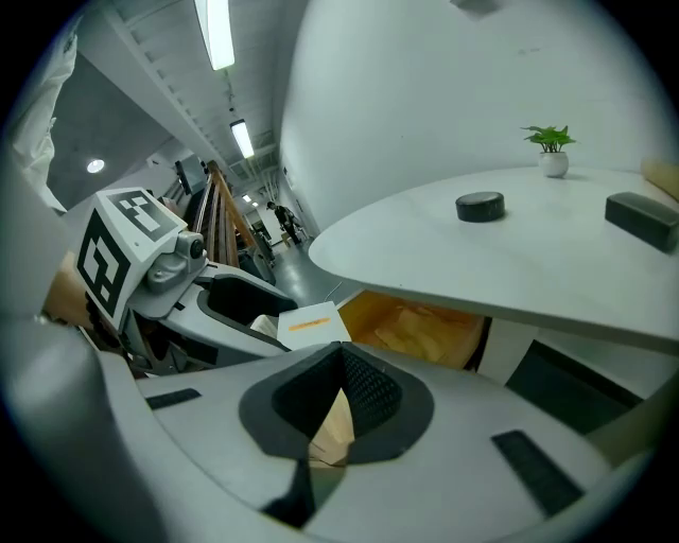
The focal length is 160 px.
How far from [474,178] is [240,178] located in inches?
207.72

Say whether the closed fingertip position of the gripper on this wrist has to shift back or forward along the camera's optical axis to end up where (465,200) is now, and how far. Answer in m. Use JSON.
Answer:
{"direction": "forward", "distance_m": 0.023}

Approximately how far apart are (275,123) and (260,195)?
250.0 centimetres

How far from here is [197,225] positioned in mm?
1196

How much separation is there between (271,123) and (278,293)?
3.961 meters

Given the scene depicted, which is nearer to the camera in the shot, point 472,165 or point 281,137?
point 472,165

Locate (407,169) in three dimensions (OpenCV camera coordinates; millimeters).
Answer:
(330, -493, 706)

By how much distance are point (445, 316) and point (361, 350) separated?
0.852ft

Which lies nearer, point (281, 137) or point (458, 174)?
point (458, 174)

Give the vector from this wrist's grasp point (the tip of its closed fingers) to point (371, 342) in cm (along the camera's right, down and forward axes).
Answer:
(7.1, 11.0, 22.0)

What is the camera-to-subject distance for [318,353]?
8.9 cm

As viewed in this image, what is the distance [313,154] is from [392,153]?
4.261 feet

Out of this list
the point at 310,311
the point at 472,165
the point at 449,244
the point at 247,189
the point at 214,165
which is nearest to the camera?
the point at 449,244

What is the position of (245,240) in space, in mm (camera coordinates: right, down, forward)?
(-1935, -534, 2920)

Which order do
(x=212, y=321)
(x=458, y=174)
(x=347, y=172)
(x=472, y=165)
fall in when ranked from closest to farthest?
(x=212, y=321) < (x=472, y=165) < (x=458, y=174) < (x=347, y=172)

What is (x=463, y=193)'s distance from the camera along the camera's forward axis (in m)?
0.227

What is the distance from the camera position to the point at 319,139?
1.324 metres

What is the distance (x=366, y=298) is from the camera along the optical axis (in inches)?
13.72

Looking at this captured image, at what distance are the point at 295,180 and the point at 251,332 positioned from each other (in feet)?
11.622

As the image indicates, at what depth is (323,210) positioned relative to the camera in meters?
2.395

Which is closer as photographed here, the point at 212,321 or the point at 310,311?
the point at 212,321

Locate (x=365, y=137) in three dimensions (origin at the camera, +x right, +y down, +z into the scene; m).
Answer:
(0.141, -0.790, 0.821)

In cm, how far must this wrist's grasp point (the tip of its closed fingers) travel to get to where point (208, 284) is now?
12.8

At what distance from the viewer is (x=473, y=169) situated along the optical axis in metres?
0.423

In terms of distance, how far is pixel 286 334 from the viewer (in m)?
0.144

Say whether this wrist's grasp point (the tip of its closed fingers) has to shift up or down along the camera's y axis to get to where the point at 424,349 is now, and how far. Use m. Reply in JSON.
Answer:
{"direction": "down", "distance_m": 0.094}

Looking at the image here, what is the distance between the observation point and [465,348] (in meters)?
0.173
